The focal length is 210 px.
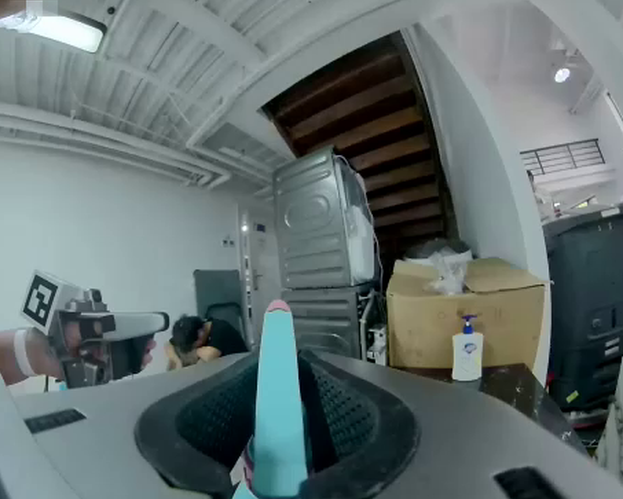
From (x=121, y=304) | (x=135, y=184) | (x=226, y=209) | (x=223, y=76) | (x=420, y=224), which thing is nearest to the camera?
(x=223, y=76)

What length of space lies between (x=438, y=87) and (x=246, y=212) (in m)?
2.643

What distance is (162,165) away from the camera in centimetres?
187.8

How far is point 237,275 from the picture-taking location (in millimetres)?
2485

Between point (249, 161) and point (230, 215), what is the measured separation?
893mm

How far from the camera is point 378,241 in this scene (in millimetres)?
2658

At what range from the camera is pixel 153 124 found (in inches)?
61.14

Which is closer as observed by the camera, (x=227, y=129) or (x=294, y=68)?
(x=294, y=68)

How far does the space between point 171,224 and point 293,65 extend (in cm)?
194.7

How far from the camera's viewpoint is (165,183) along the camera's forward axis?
199.0cm

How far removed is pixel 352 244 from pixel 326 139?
128.1cm

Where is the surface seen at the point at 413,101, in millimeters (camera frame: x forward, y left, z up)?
(1422, -858, 1203)

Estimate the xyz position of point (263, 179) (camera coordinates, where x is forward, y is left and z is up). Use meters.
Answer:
(2.598, 0.622, 0.925)

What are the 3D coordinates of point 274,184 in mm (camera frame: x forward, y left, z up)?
(1373, 250, 445)

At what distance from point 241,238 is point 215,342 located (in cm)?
170.2

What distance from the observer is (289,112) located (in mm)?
1626

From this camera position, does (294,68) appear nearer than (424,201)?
Yes

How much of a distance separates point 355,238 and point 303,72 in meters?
1.235

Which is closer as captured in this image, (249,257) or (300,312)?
(300,312)

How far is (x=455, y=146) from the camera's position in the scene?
1374 millimetres

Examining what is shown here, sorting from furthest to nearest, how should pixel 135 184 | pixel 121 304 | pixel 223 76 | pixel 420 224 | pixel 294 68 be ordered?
pixel 420 224 → pixel 135 184 → pixel 121 304 → pixel 223 76 → pixel 294 68

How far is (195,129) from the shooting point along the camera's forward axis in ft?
5.562

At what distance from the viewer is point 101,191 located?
1.385 metres
